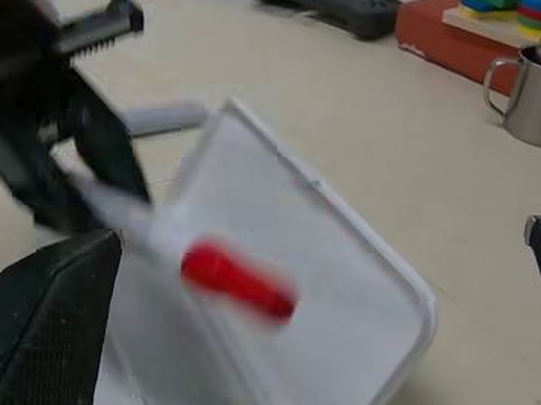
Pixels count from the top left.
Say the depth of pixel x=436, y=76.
About 62.7 centimetres from the camera.
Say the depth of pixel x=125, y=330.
About 31.2 centimetres from the camera.
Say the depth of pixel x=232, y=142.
About 33.7 centimetres from the camera.
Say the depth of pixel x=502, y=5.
About 58.1 centimetres from the camera.
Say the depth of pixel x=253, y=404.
About 27.3 centimetres from the camera.
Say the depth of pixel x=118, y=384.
About 28.4 centimetres from the camera.
